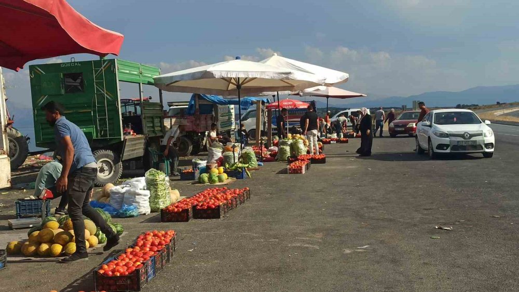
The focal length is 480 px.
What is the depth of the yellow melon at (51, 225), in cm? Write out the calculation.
Edges: (44, 224), (59, 226)
True size ≈ 21.0 cm
Size in pixels = √((59 - 44)² + (226 - 224)²) = 15 px
Depth = focal length × true size / size in pixels = 480 × 21.0 / 15 = 672.0 cm
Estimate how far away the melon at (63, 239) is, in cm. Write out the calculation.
Edges: (53, 237), (73, 237)
True size ≈ 26.1 cm
Size in pixels = 73 - 53 = 20 px
Depth = focal length × true size / size in pixels = 480 × 26.1 / 20 = 626.4 cm
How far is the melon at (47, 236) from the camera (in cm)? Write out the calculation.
Edges: (38, 235), (54, 235)
True size ≈ 21.6 cm
Size in pixels = 54 - 38 = 16 px
Depth = focal length × true size / size in pixels = 480 × 21.6 / 16 = 648.0 cm
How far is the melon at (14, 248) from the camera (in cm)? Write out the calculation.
Edges: (5, 247), (21, 247)
True size ≈ 22.0 cm
Size in pixels = 21 - 5 = 16 px
Depth = focal length × true size / size in pixels = 480 × 22.0 / 16 = 660.0 cm
